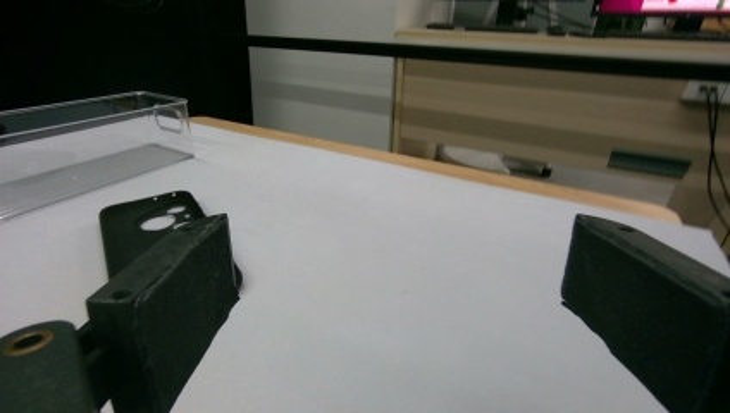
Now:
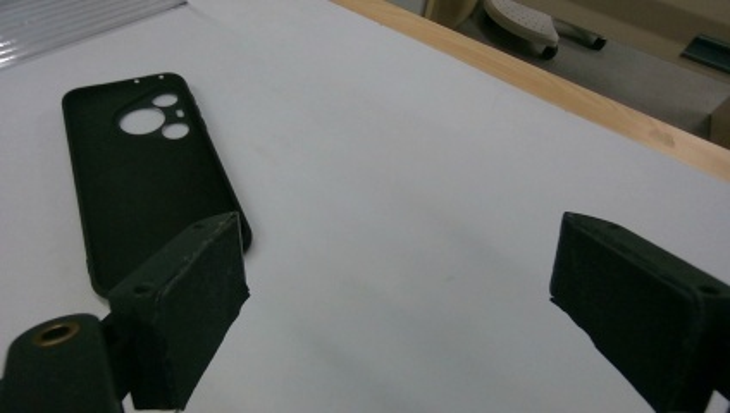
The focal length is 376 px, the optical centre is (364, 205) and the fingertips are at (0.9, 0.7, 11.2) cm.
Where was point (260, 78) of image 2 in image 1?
[250, 191]
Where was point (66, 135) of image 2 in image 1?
[100, 234]
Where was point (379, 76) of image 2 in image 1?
[348, 182]
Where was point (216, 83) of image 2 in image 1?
[215, 196]
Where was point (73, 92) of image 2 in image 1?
[107, 207]
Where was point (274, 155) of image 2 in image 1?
[262, 233]
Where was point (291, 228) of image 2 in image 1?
[277, 272]
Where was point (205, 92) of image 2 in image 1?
[206, 202]
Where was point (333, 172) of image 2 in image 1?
[310, 238]
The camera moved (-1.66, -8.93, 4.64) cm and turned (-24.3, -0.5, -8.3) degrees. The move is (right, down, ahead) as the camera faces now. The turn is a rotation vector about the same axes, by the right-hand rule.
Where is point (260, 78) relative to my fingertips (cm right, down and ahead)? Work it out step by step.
Same point in image 1: (250, 191)
Lens distortion: small
Without the rotation = (250, 191) rotated by (24.3, 0.5, 8.3) degrees = (256, 0)
Shift in y = 0 - 78 = -78 px
Pixels from centre = 0 - 205 = -205 px
Depth = (focal length · move down - pixels from centre · move ahead) / shift = (376 · (-8.93) - (-205) · 4.64) / (-78) = (-3357.68 - (-951.2)) / (-78) = -2406.48 / (-78) = 30.9 cm
Right of the camera ≈ -8.6 cm
Down from the camera ≈ -10.6 cm
Offset = (right, down, depth) - fingertips = (-8.6, -10.6, 30.9) - (0.9, 0.7, 11.2) = (-9.5, -11.3, 19.7) cm
If I closed now, would that point be between the fingertips? no
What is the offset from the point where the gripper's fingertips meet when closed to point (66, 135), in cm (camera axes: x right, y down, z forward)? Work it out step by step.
Same point in image 1: (100, 234)
Lens distortion: small
Without the rotation = (100, 234) rotated by (24.3, 0.5, 8.3) degrees = (94, 27)
Shift in y = 27 - 135 = -108 px
Pixels from centre = 27 - 205 = -178 px
Depth = (focal length · move down - pixels from centre · move ahead) / shift = (376 · (-8.93) - (-178) · 4.64) / (-108) = (-3357.68 - (-825.92)) / (-108) = -2531.76 / (-108) = 23.4 cm
Right of the camera ≈ -18.8 cm
Down from the camera ≈ -4.5 cm
Offset = (right, down, depth) - fingertips = (-18.8, -4.5, 23.4) - (0.9, 0.7, 11.2) = (-19.7, -5.2, 12.2) cm
If I closed now, would that point be between the fingertips? no
